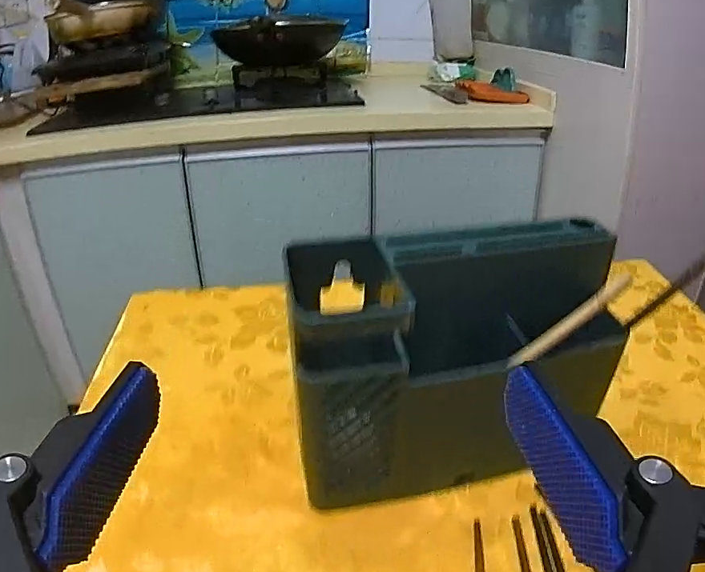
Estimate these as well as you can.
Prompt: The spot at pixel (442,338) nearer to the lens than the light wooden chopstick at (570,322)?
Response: no

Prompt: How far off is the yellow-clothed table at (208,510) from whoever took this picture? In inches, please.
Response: approximately 12.0 in

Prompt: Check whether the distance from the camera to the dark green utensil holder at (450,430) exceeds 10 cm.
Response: yes

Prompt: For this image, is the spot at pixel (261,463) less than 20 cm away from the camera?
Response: no

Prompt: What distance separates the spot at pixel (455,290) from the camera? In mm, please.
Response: approximately 283 mm

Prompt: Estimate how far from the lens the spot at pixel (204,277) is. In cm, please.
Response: approximately 101.8 cm

